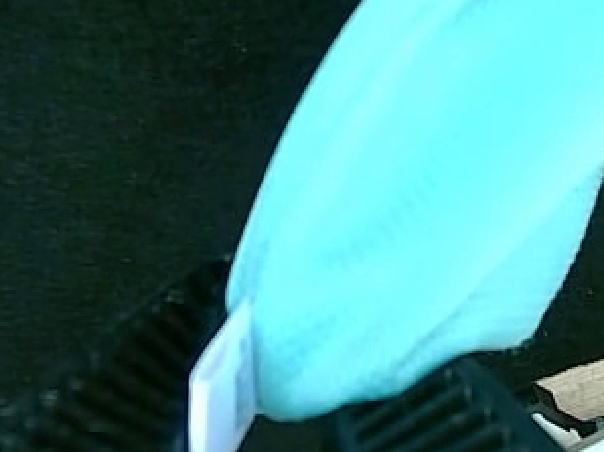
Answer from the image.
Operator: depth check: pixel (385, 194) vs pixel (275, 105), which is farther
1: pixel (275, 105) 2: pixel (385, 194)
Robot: 1
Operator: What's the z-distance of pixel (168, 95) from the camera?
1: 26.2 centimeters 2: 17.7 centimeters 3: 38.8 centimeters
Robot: 2
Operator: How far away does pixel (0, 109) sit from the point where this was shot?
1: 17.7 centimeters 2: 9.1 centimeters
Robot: 1
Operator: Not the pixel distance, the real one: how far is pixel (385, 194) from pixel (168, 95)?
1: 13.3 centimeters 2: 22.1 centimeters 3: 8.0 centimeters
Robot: 3
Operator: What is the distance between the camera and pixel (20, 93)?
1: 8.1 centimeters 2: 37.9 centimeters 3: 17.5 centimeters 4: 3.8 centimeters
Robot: 3
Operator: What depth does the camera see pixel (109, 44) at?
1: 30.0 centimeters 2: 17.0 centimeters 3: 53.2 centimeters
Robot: 2
